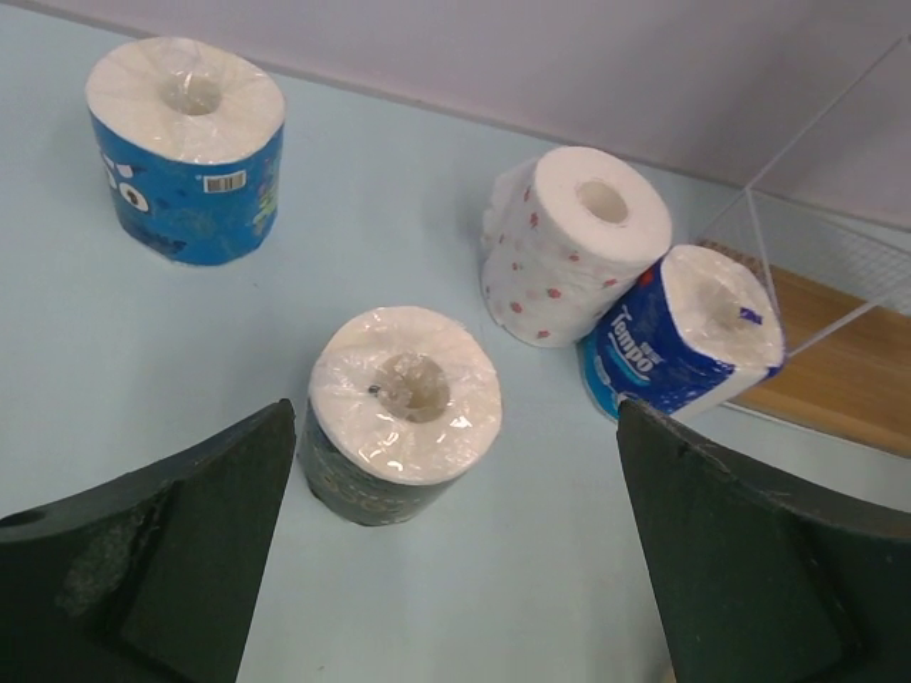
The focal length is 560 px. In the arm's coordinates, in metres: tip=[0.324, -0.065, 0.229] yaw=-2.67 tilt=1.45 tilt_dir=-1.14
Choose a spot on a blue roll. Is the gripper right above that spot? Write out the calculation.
Blue roll: at (691, 337)
Spot straight below the gripper: (344, 566)
Error right in the picture ≈ 0.192 m
Error up in the picture ≈ 0.129 m
Picture right, in the arm's axes = (cos(yaw), sin(yaw)) = (cos(-2.67), sin(-2.67)) = (-0.891, -0.454)
Picture up, in the arm's axes = (-sin(yaw), cos(yaw)) = (0.454, -0.891)
Move = error right × picture right + error up × picture up = 0.192 × (-0.891, -0.454) + 0.129 × (0.454, -0.891) = (-0.113, -0.202) m
Target = tip + move = (0.324, -0.065) + (-0.113, -0.202) = (0.211, -0.267) m
Length of the move = √((-0.113)² + (-0.202)²) = 0.231 m
Lined up (within 0.02 m)? 0.231 ≥ 0.02, so no
